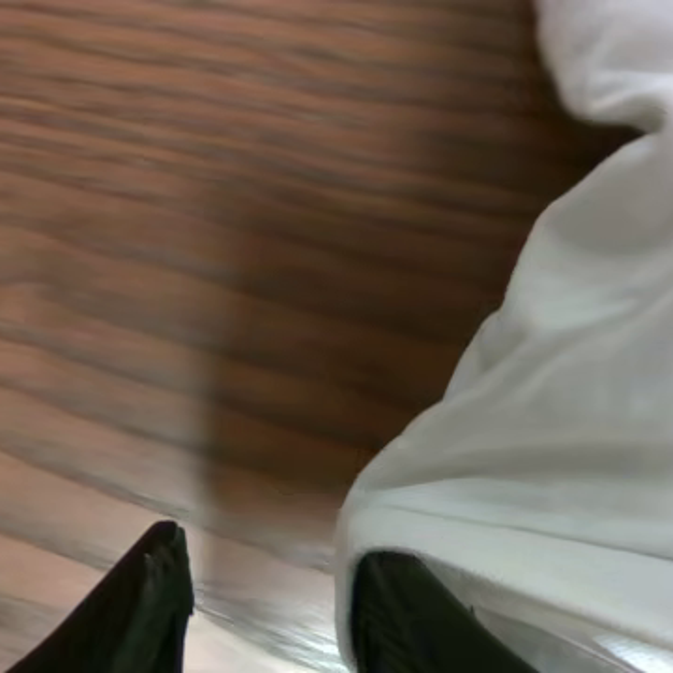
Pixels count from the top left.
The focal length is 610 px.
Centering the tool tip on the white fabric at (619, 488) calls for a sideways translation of 6.4 cm right.
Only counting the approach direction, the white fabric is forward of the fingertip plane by 1.5 cm.
